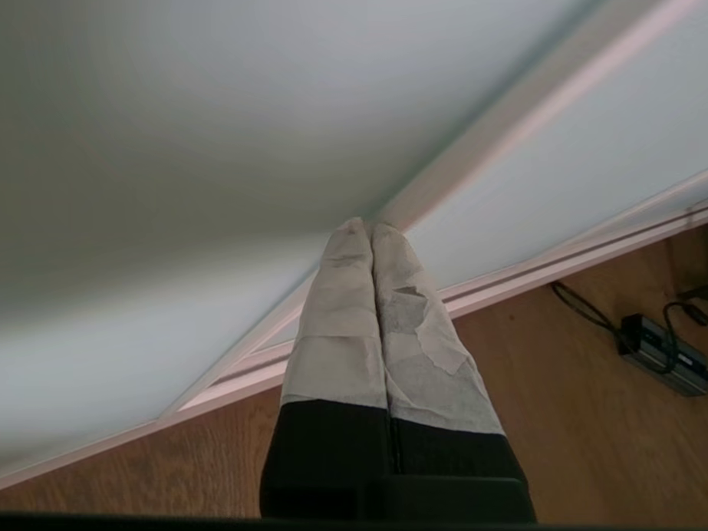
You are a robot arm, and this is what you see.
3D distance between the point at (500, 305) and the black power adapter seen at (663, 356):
38.3 cm
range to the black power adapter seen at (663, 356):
115.5 cm
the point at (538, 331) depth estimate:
114.8 cm
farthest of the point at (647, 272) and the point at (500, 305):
the point at (647, 272)
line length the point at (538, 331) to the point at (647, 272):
41.3 cm
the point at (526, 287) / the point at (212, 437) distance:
77.4 cm
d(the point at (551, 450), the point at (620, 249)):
53.6 cm
